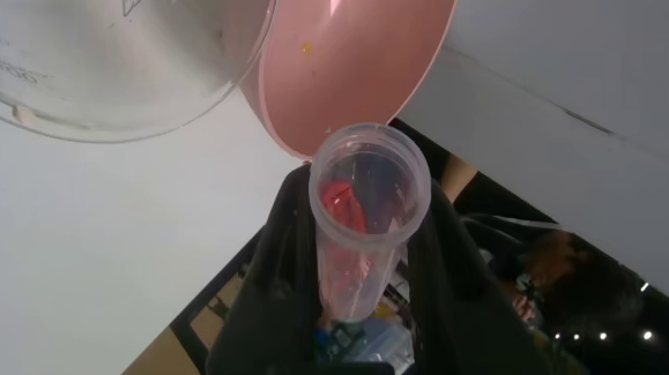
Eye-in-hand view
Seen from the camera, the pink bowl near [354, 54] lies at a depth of 27.2 cm.
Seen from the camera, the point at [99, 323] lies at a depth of 29.3 cm.
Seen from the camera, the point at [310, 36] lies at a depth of 25.7 cm.
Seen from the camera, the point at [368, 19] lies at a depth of 26.0 cm.
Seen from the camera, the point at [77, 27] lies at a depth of 16.6 cm.
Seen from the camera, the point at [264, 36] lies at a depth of 14.9 cm.
